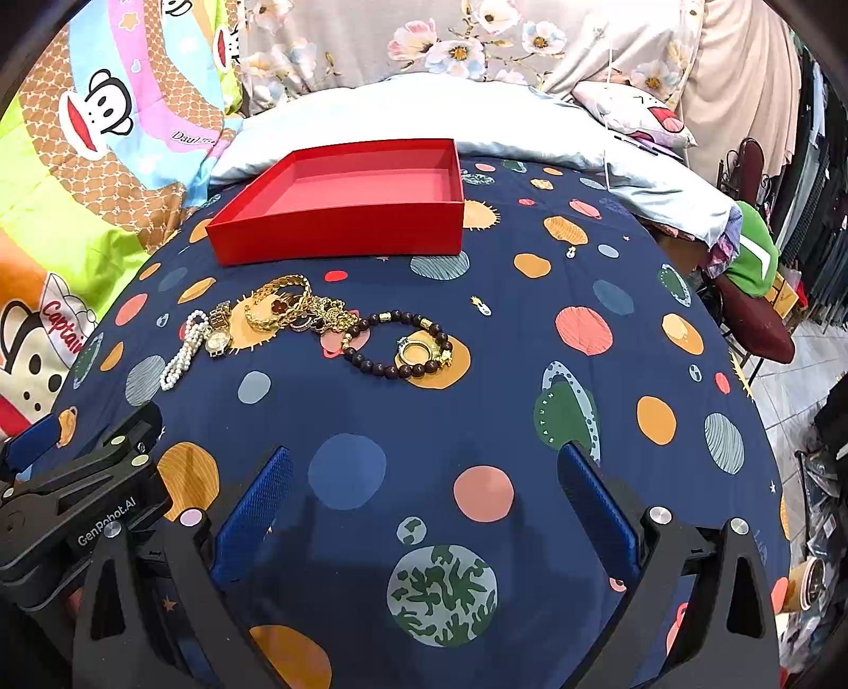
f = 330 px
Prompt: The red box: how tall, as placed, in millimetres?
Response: Roughly 51 mm.

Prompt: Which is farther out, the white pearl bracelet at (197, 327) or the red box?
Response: The red box.

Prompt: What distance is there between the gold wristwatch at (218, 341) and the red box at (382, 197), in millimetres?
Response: Roughly 250 mm.

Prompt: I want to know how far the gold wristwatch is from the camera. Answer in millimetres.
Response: Roughly 210 mm.

